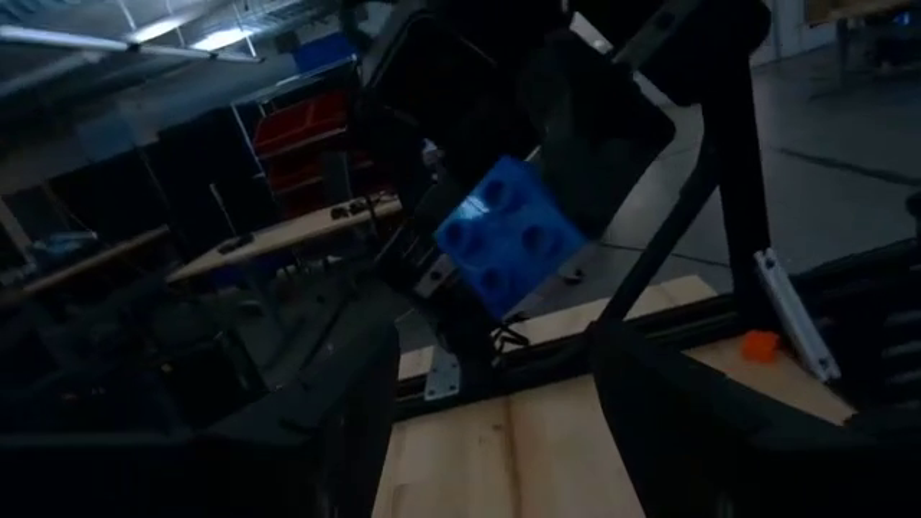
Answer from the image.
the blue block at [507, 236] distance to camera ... 123 millimeters.
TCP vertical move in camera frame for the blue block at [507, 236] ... Up.
